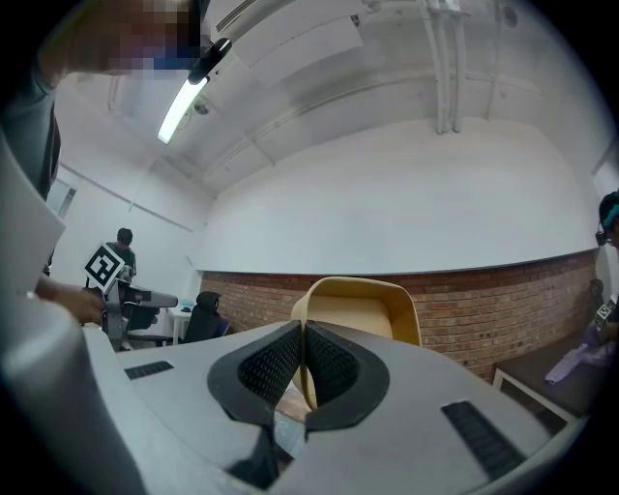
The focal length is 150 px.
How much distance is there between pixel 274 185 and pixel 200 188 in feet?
6.687

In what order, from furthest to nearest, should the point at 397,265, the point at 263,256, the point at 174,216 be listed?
the point at 174,216
the point at 263,256
the point at 397,265

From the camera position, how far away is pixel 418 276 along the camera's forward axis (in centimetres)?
91.9

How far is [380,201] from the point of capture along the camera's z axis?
1.112 meters

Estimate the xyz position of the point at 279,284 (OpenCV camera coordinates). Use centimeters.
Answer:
(-29.1, 40.0, 149.9)

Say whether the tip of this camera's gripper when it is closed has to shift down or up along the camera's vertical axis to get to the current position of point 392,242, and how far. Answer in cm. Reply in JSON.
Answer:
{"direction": "up", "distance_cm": 8.8}

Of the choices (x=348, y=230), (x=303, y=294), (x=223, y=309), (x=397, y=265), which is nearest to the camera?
(x=397, y=265)

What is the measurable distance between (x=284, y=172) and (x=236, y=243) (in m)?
1.187

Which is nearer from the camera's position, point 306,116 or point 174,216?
point 306,116

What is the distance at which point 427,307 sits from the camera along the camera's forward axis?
0.820 m

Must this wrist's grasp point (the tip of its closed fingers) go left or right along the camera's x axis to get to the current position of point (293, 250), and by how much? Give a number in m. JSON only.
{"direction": "left", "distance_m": 0.116}

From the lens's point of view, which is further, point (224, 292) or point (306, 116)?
point (224, 292)

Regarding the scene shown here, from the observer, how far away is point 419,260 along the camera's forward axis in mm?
841

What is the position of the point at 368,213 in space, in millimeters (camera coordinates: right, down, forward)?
(507, -279, 1132)

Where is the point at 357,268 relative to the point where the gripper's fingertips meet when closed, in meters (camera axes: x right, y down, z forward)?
(0.381, 0.104, 0.927)

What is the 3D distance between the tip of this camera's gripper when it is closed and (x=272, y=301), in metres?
1.507

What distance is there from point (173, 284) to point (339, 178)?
3.014m

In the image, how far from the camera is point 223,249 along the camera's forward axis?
6.527 feet

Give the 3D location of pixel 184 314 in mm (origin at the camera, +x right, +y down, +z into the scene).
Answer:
(-1616, 897, 1489)

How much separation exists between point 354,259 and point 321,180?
959mm

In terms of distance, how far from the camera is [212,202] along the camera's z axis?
2883 millimetres

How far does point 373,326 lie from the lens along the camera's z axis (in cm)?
15.4

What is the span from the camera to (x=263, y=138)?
1.742 m

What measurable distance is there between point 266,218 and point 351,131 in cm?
158.2

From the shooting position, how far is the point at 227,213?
232.7cm

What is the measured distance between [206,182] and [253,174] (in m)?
1.192

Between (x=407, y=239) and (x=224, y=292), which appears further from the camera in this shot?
(x=224, y=292)
